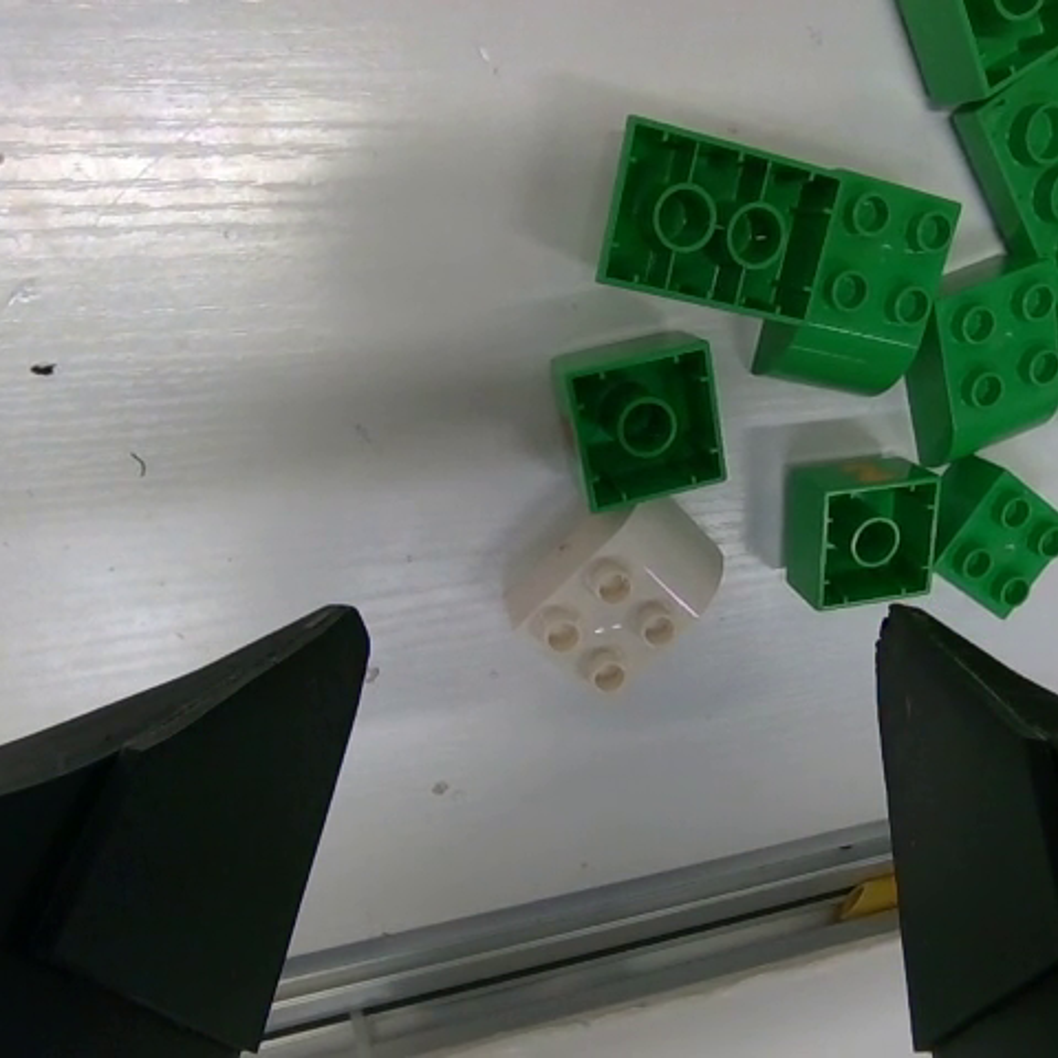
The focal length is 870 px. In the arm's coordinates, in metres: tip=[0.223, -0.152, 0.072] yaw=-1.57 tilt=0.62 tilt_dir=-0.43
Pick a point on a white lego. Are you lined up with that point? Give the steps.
White lego: at (633, 574)
Spot straight below the gripper: (527, 524)
Offset right in the image ≈ 0.021 m
Offset up in the image ≈ -0.008 m
Image right, in the arm's axes = (cos(yaw), sin(yaw)) = (cos(-1.57), sin(-1.57)) = (0.001, -1.000)
Image up, in the arm's axes = (-sin(yaw), cos(yaw)) = (1.000, 0.001)
Move = offset right * image right + offset up * image up = 0.021 * (0.001, -1.000) + (-0.008) * (1.000, 0.001) = (-0.008, -0.021) m
Target = tip + move = (0.223, -0.152) + (-0.008, -0.021) = (0.215, -0.173) m
Length of the move = sqrt((-0.008)^2 + (-0.021)^2) = 0.022 m
Lined up (within 0.02 m)? 0.022 >= 0.02, so no
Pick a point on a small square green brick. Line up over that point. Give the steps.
Small square green brick: at (638, 402)
Spot straight below the gripper: (527, 524)
Offset right in the image ≈ 0.020 m
Offset up in the image ≈ 0.032 m
Image right, in the arm's axes = (cos(yaw), sin(yaw)) = (cos(-1.57), sin(-1.57)) = (0.001, -1.000)
Image up, in the arm's axes = (-sin(yaw), cos(yaw)) = (1.000, 0.001)
Move = offset right * image right + offset up * image up = 0.020 * (0.001, -1.000) + 0.032 * (1.000, 0.001) = (0.032, -0.020) m
Target = tip + move = (0.223, -0.152) + (0.032, -0.020) = (0.255, -0.172) m
Length of the move = sqrt(0.032^2 + (-0.020)^2) = 0.038 m
Lined up already (within 0.02 m)? 0.038 >= 0.02, so no
